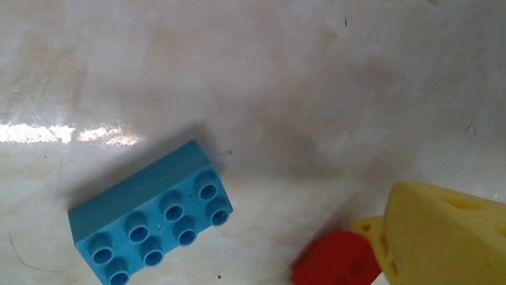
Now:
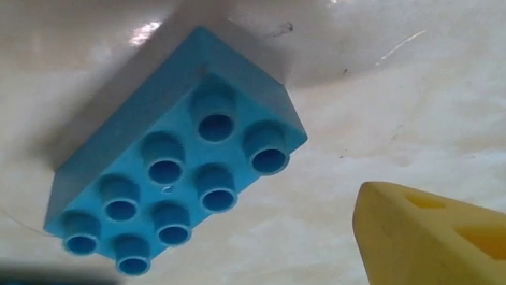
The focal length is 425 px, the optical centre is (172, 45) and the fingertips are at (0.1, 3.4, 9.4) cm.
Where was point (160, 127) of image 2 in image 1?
[176, 187]
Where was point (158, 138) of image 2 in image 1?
[171, 194]
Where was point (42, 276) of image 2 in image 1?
out of view
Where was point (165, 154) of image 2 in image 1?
[178, 202]
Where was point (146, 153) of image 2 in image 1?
[165, 201]
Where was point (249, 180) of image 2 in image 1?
[204, 226]
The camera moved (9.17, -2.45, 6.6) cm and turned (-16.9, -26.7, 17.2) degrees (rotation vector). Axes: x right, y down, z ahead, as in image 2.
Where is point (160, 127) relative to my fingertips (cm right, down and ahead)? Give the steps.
In image 1: (176, 187)
Lens distortion: small
With the camera's turn undone = (176, 187) rotated by (16.9, 26.7, -17.2) degrees = (411, 26)
Shift in x = 411 - 160 = 251 px
Pixels from centre = 411 - 172 = 239 px
Depth = (focal length · move right - pixels from centre · move ahead) / shift = (425 · 9.17 - 239 · 6.6) / 251 = (3897.25 - 1577.4) / 251 = 2319.85 / 251 = 9.2 cm
Right of the camera = (x - centre x) · depth / focal length = (160 - 172) · 9.2 / 425 = -0.3 cm
Down from the camera = (y - centre y) · depth / focal length = (127 - 45) · 9.2 / 425 = 1.8 cm
Offset = (right, down, depth) - fingertips = (-0.3, 1.8, 9.2) - (0.1, 3.4, 9.4) = (-0.4, -1.6, -0.2) cm
Between the fingers? maybe
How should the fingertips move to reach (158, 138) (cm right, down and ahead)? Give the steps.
In image 1: (171, 194)
Lens distortion: small
With the camera's turn undone = (171, 194) rotated by (16.9, 26.7, -17.2) degrees = (407, 35)
Shift in x = 407 - 158 = 249 px
Pixels from centre = 407 - 172 = 235 px
Depth = (focal length · move right - pixels from centre · move ahead) / shift = (425 · 9.17 - 235 · 6.6) / 249 = (3897.25 - 1551) / 249 = 2346.25 / 249 = 9.4 cm
Right of the camera = (x - centre x) · depth / focal length = (158 - 172) · 9.4 / 425 = -0.3 cm
Down from the camera = (y - centre y) · depth / focal length = (138 - 45) · 9.4 / 425 = 2.1 cm
Offset = (right, down, depth) - fingertips = (-0.3, 2.1, 9.4) - (0.1, 3.4, 9.4) = (-0.4, -1.3, 0.0) cm
Between the fingers? maybe
